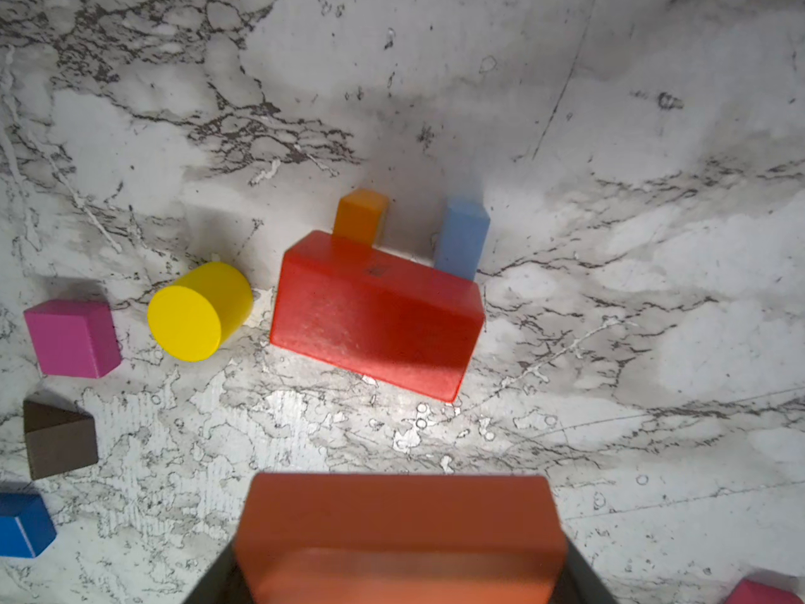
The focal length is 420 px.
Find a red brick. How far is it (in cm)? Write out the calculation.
Pixel: (372, 313)
Edges: (279, 283), (475, 346)
Apparent span = √((475 − 279)² + (346 − 283)²) = 206 px
Physical span ≈ 5.9 cm
Distance from the camera = focal length × physical span ÷ apparent span = 420 × 5.9 ÷ 206 = 12.0 cm
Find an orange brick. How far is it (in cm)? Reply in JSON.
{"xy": [401, 544], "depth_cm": 7.6}
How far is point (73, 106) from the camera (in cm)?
16.9
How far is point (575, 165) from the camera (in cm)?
15.8
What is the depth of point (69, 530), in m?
0.254
